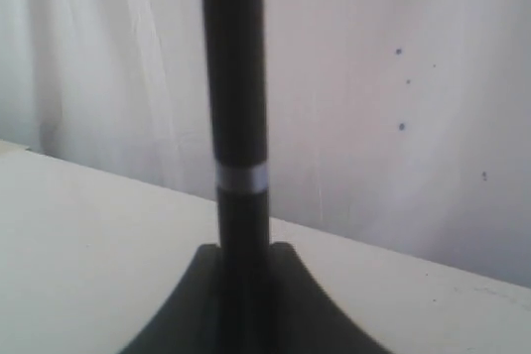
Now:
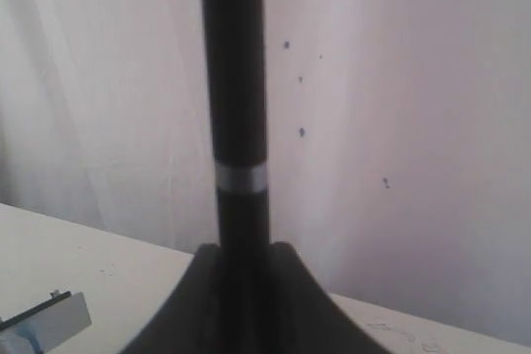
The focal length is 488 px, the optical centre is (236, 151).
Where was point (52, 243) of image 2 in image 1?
[149, 209]
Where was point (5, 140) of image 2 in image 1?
[64, 107]
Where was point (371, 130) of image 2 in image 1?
[473, 130]
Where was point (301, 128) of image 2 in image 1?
[401, 123]
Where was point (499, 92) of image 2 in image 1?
out of view
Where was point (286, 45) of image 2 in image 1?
[397, 51]
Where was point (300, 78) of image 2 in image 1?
[408, 81]
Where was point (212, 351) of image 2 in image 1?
on the gripper
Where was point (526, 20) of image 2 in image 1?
out of view
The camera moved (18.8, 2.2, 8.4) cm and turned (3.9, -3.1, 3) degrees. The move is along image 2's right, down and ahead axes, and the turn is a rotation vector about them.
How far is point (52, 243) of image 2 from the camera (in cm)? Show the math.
In image 1: (149, 209)
Lens distortion: small
Without the rotation = (149, 209) rotated by (-3.9, 3.1, -3) degrees = (179, 246)
Parallax in x = 179 - 52 = 127 px
Pixels from centre = 179 - 236 = -57 px
Depth = (focal length * move right - pixels from centre * move ahead) / parallax = (488 * 18.8 - (-57) * 8.4) / 127 = (9174.4 - (-478.8)) / 127 = 9653.2 / 127 = 76.0 cm
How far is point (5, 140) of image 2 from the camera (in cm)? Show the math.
In image 1: (64, 107)
Lens distortion: small
Without the rotation = (64, 107) rotated by (-3.9, 3.1, -3) degrees = (92, 149)
Parallax in x = 92 - 5 = 87 px
Pixels from centre = 92 - 236 = -144 px
Depth = (focal length * move right - pixels from centre * move ahead) / parallax = (488 * 18.8 - (-144) * 8.4) / 87 = (9174.4 - (-1209.6)) / 87 = 10384 / 87 = 119.4 cm
